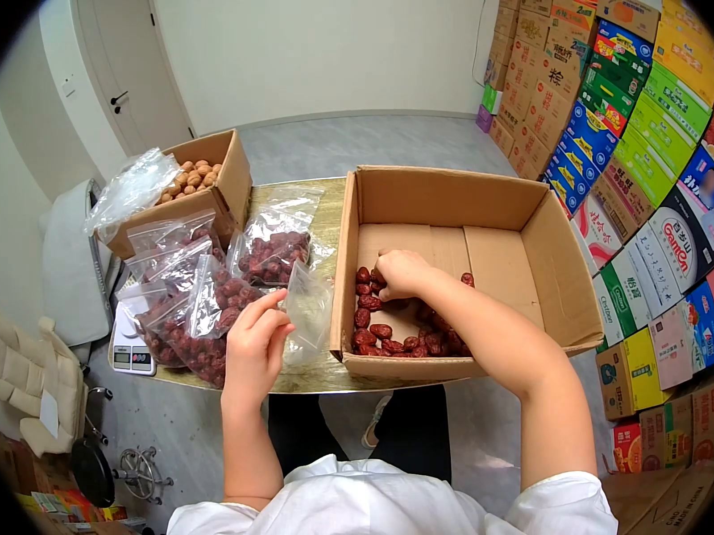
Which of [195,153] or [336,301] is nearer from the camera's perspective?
[336,301]

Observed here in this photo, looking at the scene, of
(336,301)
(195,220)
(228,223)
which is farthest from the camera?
(228,223)

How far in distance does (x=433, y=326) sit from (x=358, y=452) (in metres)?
0.759

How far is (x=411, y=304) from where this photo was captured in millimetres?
481

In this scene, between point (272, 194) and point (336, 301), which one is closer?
point (336, 301)

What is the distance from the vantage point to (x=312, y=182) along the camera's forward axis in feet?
2.319

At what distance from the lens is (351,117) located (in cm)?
234.3

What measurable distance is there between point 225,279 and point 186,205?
167 millimetres

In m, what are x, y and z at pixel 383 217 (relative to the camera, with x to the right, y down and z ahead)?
(0.056, -0.108, 0.581)

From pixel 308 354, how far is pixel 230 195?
353 mm

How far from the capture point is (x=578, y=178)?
3.832 ft

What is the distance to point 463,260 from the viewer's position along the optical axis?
0.552 meters

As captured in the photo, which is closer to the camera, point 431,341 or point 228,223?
point 431,341

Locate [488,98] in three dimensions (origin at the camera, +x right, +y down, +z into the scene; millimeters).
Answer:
(1182, -1546, 1929)

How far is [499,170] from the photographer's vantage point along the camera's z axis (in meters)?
1.843

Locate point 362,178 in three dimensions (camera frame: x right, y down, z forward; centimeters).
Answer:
(1.0, -16.4, 48.8)

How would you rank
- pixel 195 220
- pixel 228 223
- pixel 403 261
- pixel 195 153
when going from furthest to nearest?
pixel 195 153 > pixel 228 223 > pixel 195 220 > pixel 403 261

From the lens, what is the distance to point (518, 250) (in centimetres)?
55.3

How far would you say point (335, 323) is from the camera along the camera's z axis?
0.336 meters

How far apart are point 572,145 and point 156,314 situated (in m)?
2.022

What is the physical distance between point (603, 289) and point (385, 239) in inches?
53.28

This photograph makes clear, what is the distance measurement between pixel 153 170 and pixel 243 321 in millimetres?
549

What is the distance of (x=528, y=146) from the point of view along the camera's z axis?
1.603 m
